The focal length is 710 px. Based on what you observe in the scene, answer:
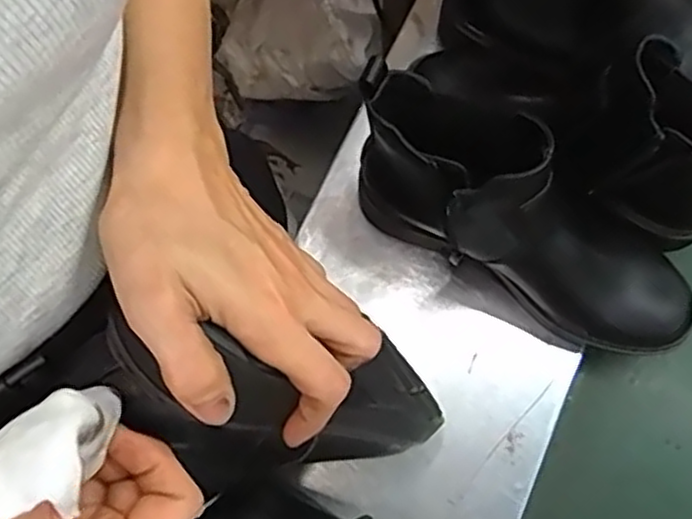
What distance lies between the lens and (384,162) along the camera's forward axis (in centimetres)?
47.3

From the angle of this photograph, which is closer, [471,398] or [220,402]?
[220,402]

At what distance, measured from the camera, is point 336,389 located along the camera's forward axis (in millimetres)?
290

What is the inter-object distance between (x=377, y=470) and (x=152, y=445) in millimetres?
255

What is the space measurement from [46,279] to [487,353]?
13.19 inches

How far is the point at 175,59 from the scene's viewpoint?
282 millimetres

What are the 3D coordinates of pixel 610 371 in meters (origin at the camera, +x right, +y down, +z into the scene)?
(0.204, 0.086, 0.548)

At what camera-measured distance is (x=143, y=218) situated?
26.3 cm

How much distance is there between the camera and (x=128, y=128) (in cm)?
27.6

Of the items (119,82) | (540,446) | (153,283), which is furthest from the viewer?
(540,446)

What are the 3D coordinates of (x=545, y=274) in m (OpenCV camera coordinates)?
(0.134, 0.010, 0.476)

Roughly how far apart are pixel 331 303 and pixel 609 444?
0.331m

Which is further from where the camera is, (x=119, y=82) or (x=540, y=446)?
(x=540, y=446)

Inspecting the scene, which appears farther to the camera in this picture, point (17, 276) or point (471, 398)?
point (471, 398)

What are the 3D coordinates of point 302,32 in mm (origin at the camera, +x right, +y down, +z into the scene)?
(-58, -306, 951)

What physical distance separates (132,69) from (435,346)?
1.056 feet

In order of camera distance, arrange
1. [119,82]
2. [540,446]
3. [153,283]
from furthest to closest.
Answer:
1. [540,446]
2. [119,82]
3. [153,283]

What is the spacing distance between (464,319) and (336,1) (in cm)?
53.8

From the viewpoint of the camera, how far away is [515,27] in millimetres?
536

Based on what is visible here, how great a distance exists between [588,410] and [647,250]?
135 mm

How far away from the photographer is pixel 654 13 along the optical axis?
51.4cm

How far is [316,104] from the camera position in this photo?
1.014 metres

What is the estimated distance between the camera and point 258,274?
27.9 cm
